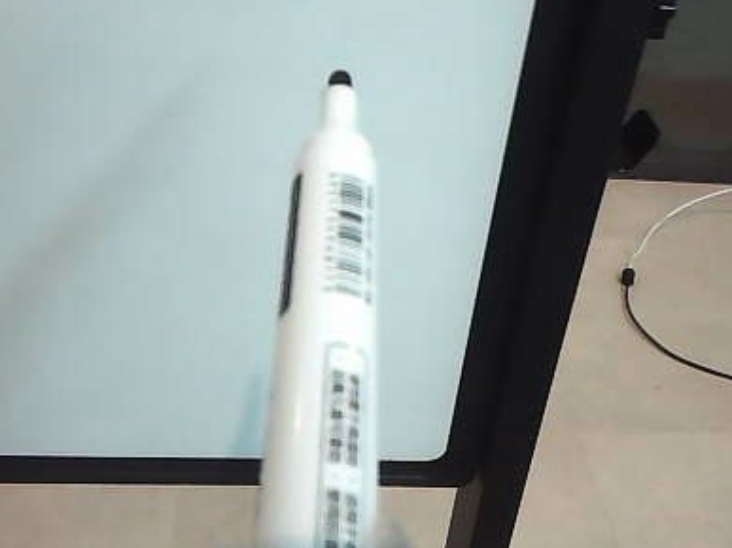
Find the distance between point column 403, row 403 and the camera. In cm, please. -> 39.4 centimeters from the camera.
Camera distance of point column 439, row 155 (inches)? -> That's 12.7 inches.
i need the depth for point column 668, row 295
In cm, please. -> Looks like 183.3 centimeters.
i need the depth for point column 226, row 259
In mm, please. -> 346 millimeters or so.
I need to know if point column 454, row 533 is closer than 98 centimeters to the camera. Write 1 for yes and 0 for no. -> 1
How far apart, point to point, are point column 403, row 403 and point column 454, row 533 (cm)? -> They're about 10.9 centimeters apart.
